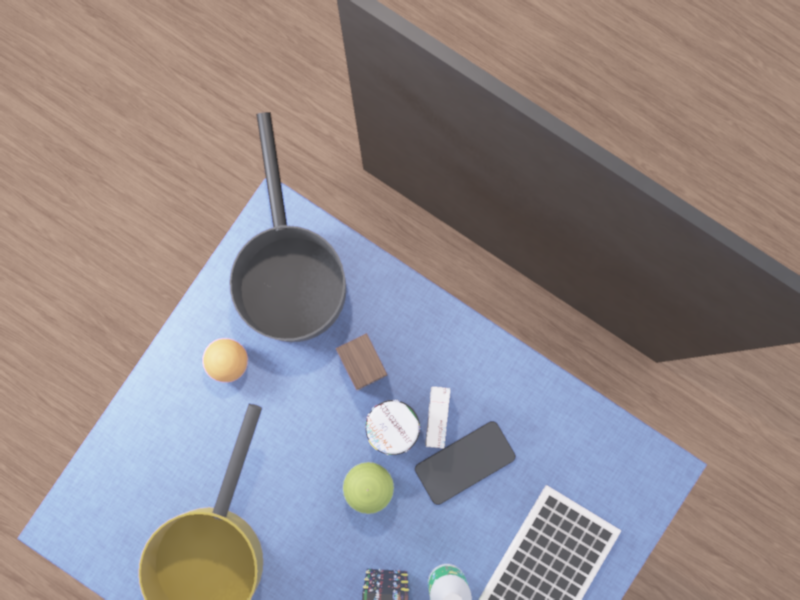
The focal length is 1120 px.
Straight-line distance, the jar at x=392, y=427 to the ball at x=225, y=360 (feet)? -> It comes to 0.9 feet.
How far is the pot at x=207, y=543 from where the picture was taken (feet)? -> Roughly 5.6 feet from the viewpoint.
What distance separates the surface at x=716, y=554 from the camera (feet)? -> Roughly 8.5 feet from the viewpoint.
Estimate how far from the lens the surface at x=420, y=474 is. I need it in feet. -> Estimated at 5.6 feet.
What's the camera's distance to the jar at x=392, y=427 (feet)? -> Its depth is about 5.3 feet.
How far back from the lens is the ball at x=225, y=360 (feet)? -> 5.4 feet, roughly.
